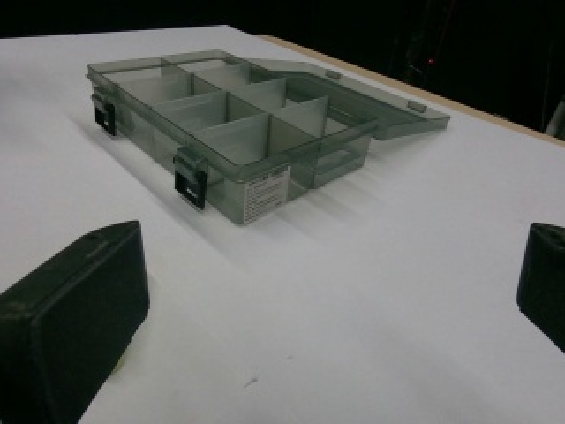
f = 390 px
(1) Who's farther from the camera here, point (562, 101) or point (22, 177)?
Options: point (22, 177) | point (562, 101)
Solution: point (562, 101)
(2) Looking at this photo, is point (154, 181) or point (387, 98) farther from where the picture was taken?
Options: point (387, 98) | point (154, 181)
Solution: point (387, 98)
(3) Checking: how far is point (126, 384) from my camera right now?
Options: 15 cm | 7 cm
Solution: 15 cm
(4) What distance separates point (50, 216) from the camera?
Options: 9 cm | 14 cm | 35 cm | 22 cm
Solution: 22 cm
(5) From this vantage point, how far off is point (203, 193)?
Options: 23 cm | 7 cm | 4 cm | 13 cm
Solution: 23 cm
